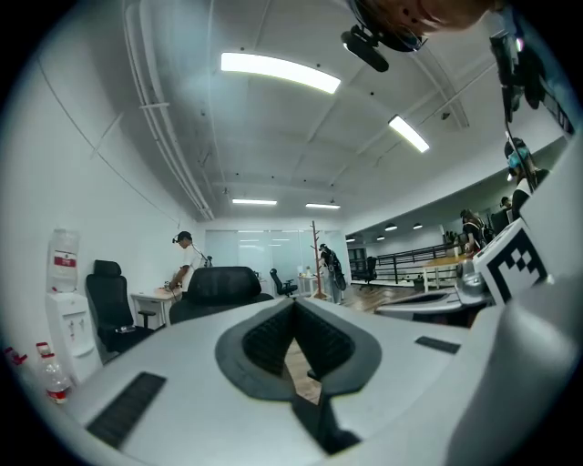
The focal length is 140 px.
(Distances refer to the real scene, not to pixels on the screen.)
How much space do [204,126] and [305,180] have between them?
10.015 feet

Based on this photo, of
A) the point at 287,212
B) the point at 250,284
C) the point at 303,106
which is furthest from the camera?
the point at 287,212

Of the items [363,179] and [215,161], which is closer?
[215,161]

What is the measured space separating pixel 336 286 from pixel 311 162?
3107mm

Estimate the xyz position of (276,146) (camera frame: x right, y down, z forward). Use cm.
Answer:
(-32.3, -193.0, 272.7)

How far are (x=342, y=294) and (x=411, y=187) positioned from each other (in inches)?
130.00

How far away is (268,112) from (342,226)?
4666 mm

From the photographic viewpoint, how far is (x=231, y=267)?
26.38 inches

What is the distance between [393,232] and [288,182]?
4836 mm

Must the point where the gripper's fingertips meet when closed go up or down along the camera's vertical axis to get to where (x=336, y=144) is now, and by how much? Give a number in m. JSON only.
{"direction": "up", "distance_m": 2.111}

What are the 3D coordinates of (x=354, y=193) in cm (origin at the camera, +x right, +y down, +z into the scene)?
(239.0, -152.2, 481.9)

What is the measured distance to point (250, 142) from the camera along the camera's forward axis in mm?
2522

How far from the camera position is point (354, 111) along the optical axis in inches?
75.06

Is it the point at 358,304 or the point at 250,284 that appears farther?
the point at 358,304

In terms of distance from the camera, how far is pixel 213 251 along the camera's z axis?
3.847 metres

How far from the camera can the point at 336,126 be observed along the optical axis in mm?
2295

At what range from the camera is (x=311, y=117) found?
209.8 centimetres

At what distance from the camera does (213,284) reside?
0.567 m

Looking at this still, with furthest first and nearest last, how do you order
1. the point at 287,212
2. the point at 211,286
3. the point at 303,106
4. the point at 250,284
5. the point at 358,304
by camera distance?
the point at 287,212
the point at 358,304
the point at 303,106
the point at 250,284
the point at 211,286

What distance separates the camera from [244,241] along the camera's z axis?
422.9cm

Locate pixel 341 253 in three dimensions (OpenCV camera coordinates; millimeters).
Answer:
(1887, 748, 5025)

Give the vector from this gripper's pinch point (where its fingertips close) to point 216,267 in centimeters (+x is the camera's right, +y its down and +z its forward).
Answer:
(-37.9, 11.3, 51.8)

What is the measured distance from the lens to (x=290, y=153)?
2.993 metres

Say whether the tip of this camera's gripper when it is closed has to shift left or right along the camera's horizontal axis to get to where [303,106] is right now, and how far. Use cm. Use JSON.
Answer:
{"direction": "right", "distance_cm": 20.8}

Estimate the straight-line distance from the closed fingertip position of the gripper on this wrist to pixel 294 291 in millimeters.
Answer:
4242

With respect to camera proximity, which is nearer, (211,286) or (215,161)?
(211,286)

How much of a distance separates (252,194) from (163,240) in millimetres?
2909
